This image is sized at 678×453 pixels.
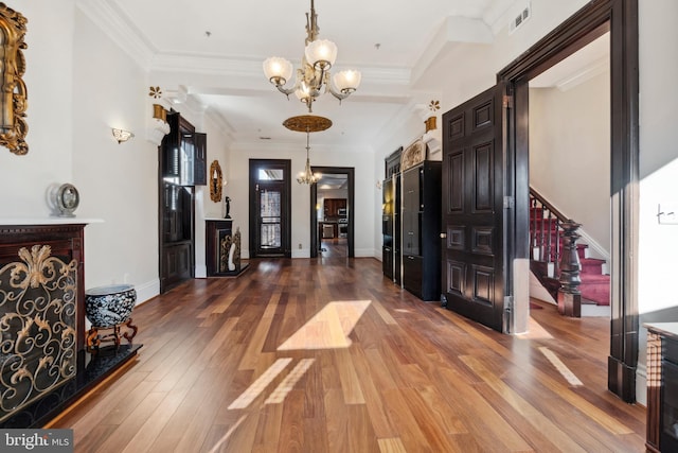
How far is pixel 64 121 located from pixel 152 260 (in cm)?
244

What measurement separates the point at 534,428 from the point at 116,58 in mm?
4853

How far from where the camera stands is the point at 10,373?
1493 millimetres

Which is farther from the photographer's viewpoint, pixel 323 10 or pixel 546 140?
pixel 546 140

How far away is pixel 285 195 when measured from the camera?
28.0 feet

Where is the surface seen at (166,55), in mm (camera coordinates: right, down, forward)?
(-2269, -2248, 3973)

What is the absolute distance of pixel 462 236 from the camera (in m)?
3.27

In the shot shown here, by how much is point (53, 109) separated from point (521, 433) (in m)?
3.41

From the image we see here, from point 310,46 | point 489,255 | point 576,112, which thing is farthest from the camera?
point 576,112

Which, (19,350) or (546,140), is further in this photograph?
(546,140)

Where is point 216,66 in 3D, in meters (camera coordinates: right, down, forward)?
(-1.65, -2.16, 4.06)

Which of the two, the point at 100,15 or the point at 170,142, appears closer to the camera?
the point at 100,15

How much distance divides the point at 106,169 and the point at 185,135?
216 centimetres

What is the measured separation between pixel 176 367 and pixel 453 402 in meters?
1.87

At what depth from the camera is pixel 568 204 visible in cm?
469

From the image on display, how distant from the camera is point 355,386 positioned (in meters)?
1.90

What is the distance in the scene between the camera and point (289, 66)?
2.50 metres

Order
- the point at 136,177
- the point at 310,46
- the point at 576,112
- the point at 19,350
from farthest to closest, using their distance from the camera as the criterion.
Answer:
the point at 576,112 > the point at 136,177 > the point at 310,46 > the point at 19,350

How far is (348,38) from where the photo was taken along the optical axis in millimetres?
3576

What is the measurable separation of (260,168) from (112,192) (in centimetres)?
538

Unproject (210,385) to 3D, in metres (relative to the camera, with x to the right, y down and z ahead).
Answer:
(-0.82, 1.01, 1.91)

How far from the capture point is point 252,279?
18.0 feet

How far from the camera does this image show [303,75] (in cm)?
259
